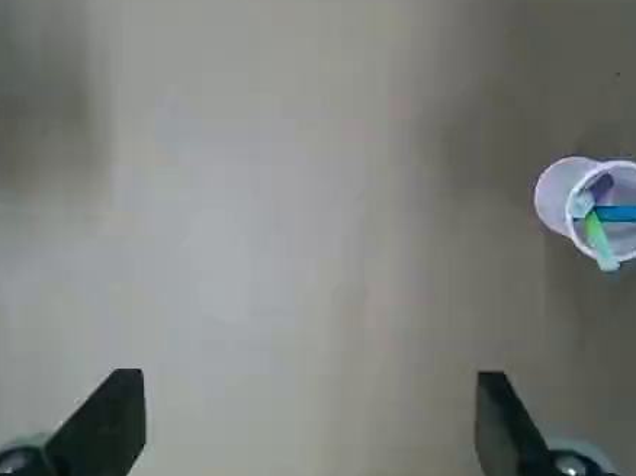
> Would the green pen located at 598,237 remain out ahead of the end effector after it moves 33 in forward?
No.
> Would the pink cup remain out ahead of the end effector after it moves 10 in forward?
Yes.
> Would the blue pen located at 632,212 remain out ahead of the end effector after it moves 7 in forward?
Yes.
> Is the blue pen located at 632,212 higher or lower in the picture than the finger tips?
Higher.
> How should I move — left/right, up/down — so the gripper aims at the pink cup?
Right: 8.0 in / up: 0.0 in.
